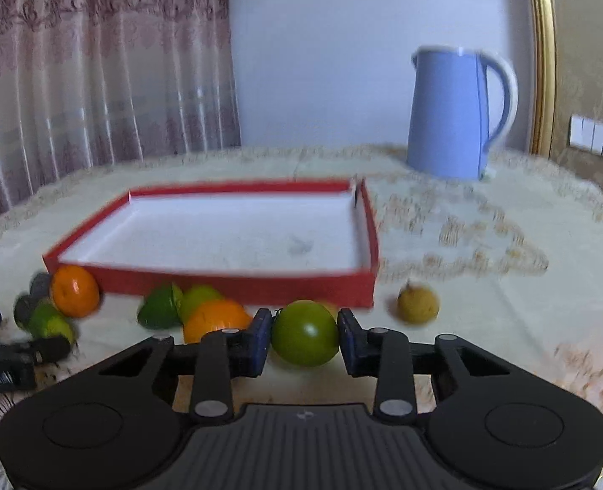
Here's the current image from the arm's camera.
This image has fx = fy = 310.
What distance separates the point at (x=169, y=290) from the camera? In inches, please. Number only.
7.9
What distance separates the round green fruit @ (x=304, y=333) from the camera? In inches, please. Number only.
4.9
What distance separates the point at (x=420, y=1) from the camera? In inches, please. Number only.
30.6
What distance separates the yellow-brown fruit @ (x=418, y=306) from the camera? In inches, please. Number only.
7.6
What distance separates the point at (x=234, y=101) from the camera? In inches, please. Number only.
51.7
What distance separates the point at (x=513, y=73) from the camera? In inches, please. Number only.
14.0
